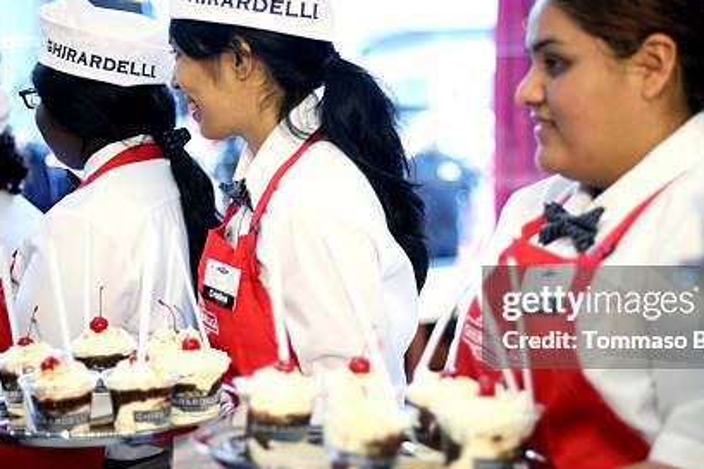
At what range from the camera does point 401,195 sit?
230cm

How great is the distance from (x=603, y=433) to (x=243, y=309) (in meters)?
0.86

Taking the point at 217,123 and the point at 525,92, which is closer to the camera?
the point at 525,92

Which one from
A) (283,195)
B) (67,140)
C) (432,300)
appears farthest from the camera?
(432,300)

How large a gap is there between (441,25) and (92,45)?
400cm

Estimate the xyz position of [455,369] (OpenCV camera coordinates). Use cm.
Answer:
(14, 19, 168)

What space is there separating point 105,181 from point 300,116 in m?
0.45

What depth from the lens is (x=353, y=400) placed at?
1.48m

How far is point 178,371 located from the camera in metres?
2.03

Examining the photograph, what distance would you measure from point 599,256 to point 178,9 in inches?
43.4

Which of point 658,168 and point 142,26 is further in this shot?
point 142,26

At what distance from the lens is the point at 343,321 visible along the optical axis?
2043 mm

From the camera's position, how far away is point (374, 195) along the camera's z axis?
7.26ft

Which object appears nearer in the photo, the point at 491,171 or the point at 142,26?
the point at 142,26

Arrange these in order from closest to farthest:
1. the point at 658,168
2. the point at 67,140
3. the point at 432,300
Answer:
the point at 658,168, the point at 67,140, the point at 432,300

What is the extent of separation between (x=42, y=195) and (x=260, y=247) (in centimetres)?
257

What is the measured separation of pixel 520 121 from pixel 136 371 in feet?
13.2

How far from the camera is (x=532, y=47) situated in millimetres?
1548

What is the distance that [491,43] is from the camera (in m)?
5.82

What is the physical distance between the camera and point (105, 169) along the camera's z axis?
250 centimetres

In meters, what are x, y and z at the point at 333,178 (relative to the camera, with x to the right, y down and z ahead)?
(-0.03, -0.10, 2.16)

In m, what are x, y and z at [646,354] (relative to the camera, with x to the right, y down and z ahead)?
(0.34, 0.14, 1.39)

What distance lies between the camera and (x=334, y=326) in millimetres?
2038
